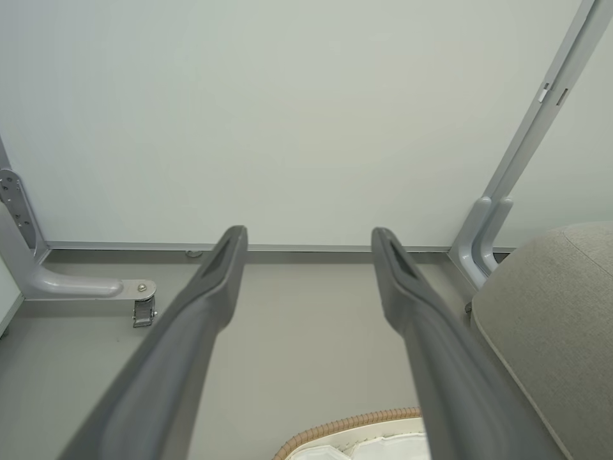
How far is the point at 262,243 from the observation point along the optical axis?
0.718 metres

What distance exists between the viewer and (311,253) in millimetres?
753

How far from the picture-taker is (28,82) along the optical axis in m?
0.430

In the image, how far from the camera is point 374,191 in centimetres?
67.5

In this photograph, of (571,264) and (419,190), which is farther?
(419,190)

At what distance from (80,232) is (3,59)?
318mm

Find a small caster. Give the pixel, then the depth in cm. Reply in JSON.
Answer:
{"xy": [142, 306], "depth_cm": 54.3}

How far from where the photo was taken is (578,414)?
1.357 feet

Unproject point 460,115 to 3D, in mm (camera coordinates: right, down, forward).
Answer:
(288, -214, 595)

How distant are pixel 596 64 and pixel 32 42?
3.021ft

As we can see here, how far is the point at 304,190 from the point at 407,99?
24.9 centimetres

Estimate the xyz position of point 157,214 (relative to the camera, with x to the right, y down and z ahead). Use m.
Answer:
(-0.295, -0.030, 0.619)

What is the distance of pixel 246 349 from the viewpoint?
0.530 meters

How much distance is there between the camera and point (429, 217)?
2.435ft

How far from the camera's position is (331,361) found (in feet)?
1.777

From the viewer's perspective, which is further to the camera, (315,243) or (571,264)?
(315,243)

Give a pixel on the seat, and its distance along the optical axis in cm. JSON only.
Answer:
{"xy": [594, 331], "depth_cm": 40.9}

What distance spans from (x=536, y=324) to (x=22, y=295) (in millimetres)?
847
